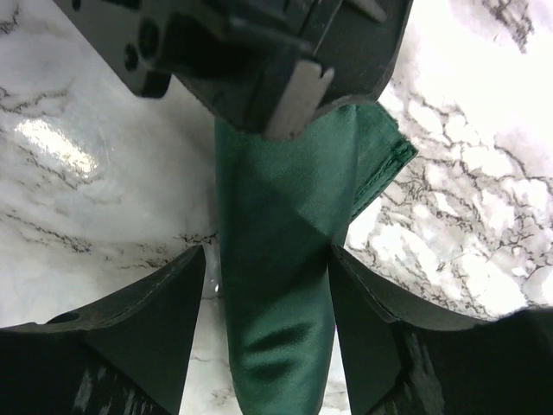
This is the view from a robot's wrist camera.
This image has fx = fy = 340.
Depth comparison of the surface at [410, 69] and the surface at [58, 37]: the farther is the surface at [410, 69].
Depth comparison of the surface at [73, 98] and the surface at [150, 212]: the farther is the surface at [150, 212].
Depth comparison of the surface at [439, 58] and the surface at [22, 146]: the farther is the surface at [439, 58].
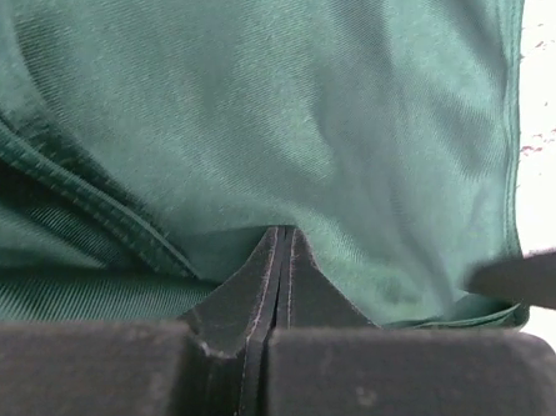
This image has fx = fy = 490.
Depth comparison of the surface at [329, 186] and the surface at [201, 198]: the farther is the surface at [329, 186].
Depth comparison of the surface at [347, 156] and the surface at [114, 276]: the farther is the surface at [347, 156].
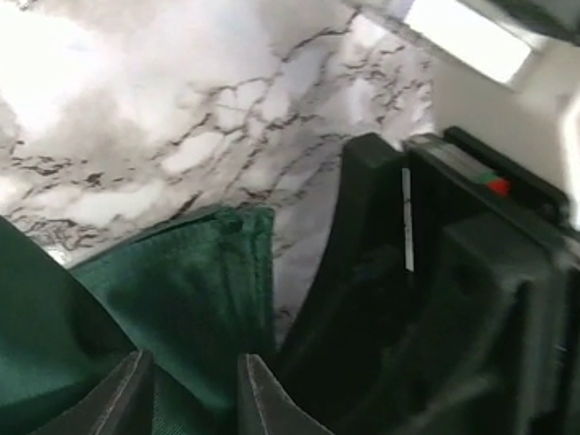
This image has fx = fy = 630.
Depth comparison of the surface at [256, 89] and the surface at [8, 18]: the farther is the surface at [256, 89].
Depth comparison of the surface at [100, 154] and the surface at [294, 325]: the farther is the surface at [294, 325].
